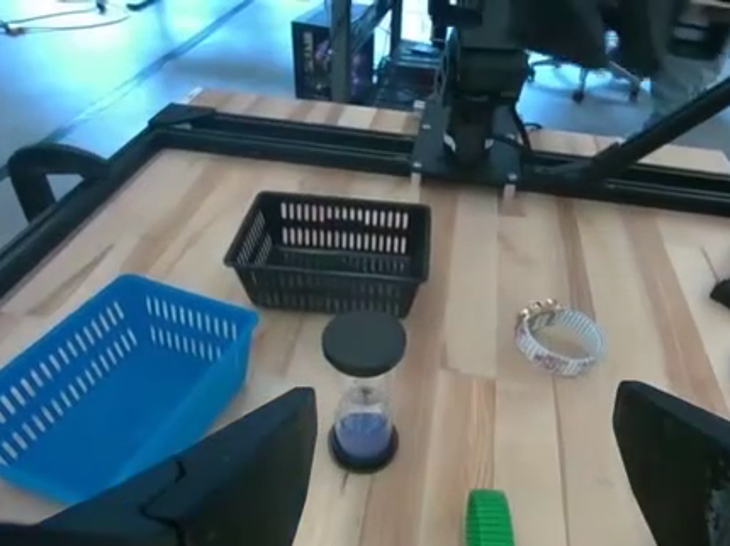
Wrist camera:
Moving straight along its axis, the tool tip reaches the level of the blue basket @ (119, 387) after 9 in.
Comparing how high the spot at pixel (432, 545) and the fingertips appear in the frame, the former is lower.
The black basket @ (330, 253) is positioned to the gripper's left.
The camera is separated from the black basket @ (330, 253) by 20 in.
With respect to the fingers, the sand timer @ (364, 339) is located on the left.
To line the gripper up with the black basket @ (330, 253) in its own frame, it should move 4 in left and 3 in down.
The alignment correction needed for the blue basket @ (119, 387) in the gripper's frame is 9 in left and 5 in down.
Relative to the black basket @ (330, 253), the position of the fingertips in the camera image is lower.
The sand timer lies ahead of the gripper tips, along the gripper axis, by 7 in.
